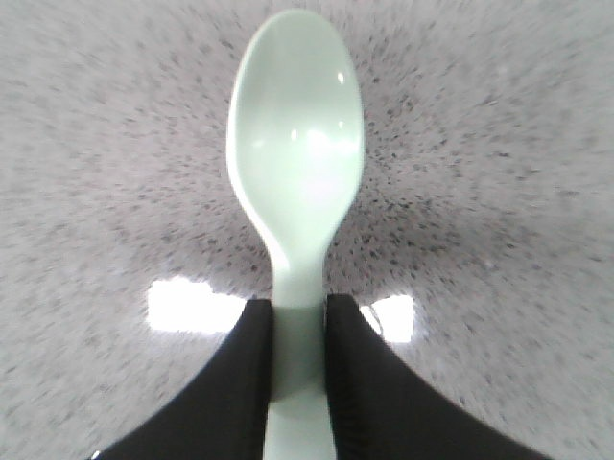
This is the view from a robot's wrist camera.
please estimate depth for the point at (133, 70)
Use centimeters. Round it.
22 centimeters.
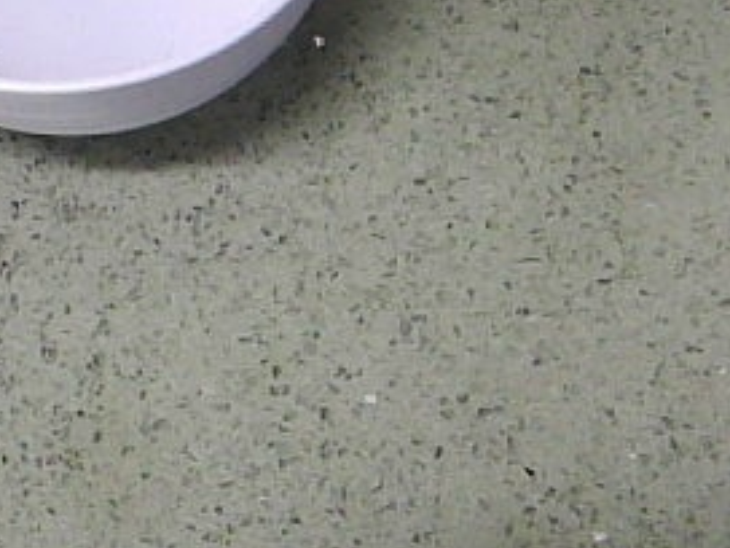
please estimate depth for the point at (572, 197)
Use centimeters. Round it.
33 centimeters.
